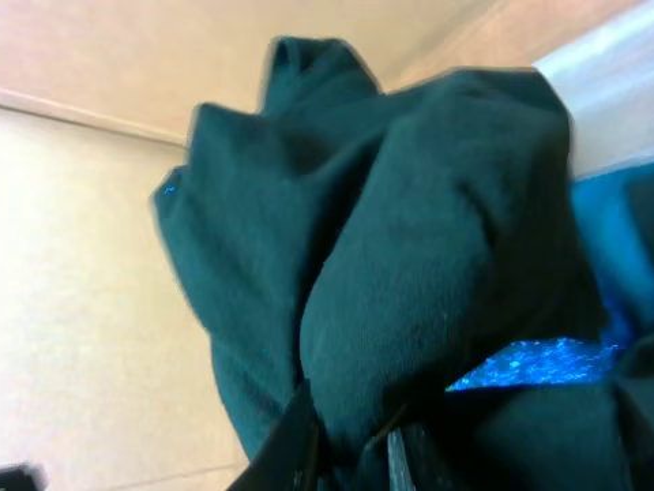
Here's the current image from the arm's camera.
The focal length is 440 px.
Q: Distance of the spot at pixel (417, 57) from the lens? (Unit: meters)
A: 0.578 meters
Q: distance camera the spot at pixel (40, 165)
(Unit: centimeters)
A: 85.0 centimeters
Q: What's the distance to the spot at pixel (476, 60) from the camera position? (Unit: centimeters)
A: 48.3 centimeters
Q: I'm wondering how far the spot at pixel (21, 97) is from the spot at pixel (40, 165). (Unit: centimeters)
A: 12.7 centimeters
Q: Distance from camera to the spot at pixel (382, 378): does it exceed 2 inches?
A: yes
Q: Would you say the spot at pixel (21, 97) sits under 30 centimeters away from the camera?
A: no
